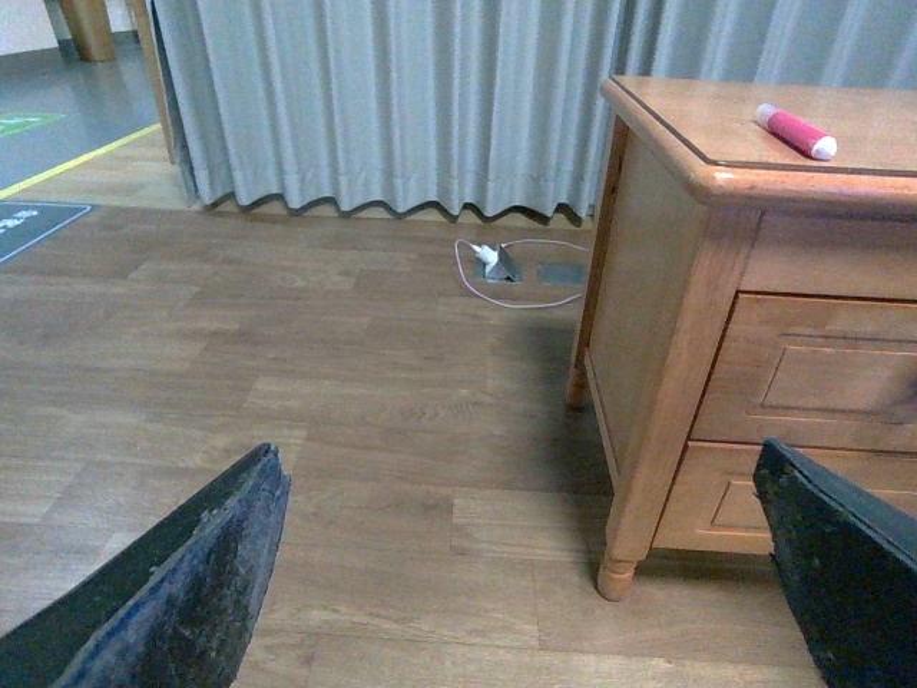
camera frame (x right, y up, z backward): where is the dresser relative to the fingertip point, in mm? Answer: (215, 55, -336)
